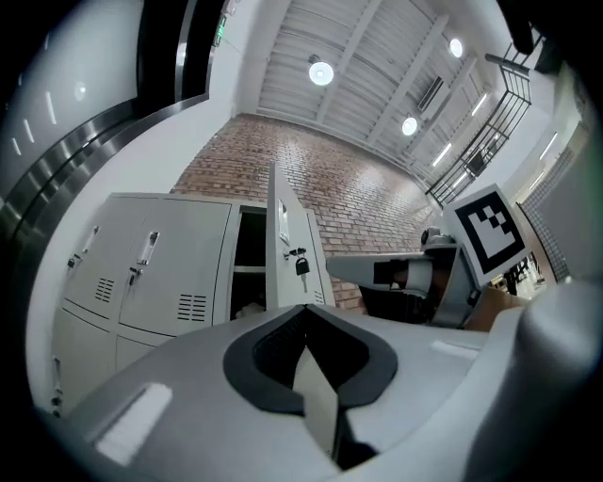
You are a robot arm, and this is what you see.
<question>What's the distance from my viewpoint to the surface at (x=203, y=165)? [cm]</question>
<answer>113.7 centimetres</answer>
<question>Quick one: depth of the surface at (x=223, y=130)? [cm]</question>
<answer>169.7 centimetres</answer>
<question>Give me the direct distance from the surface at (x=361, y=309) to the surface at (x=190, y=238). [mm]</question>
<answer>999 millimetres</answer>
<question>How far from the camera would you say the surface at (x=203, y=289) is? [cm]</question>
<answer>30.0 centimetres</answer>
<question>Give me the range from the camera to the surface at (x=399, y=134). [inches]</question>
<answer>140.0 inches</answer>
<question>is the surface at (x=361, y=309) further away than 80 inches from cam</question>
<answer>no</answer>
